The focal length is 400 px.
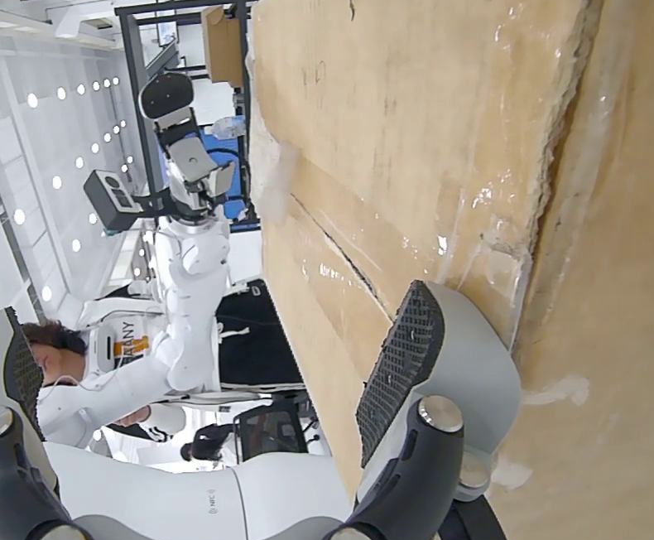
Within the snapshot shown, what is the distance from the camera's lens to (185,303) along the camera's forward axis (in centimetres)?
60.3

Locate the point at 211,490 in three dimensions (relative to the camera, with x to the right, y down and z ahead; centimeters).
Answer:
(-15.8, 30.3, 50.6)

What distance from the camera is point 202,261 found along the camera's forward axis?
540 millimetres

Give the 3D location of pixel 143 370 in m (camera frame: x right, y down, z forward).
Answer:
(-0.351, 0.191, 0.689)

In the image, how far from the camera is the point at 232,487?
1.687ft

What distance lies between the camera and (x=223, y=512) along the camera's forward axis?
18.84 inches

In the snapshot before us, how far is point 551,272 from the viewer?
0.341ft

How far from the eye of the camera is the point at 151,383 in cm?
69.1

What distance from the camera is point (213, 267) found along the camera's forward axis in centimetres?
57.0

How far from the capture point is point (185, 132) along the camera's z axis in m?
0.414

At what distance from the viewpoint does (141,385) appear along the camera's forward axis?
68.4 cm

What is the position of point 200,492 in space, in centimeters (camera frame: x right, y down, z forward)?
(-17.3, 30.5, 50.3)
